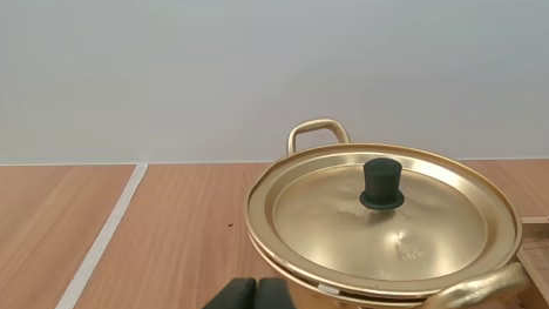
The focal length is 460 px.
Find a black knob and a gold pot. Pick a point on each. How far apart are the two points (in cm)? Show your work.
Black knob: pixel (381, 194), depth ≈ 28.0 cm
Gold pot: pixel (388, 239), depth ≈ 26.0 cm
Offset across the image ≈ 2.5 cm
Depth offset = 28.0 - 26.0 = 2.0 cm
Distance = √(offset across the image² + depth offset²) = √(2.5² + 2.0²) = 3.2 cm
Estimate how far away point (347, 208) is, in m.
0.285
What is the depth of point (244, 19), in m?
0.423
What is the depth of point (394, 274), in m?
0.239
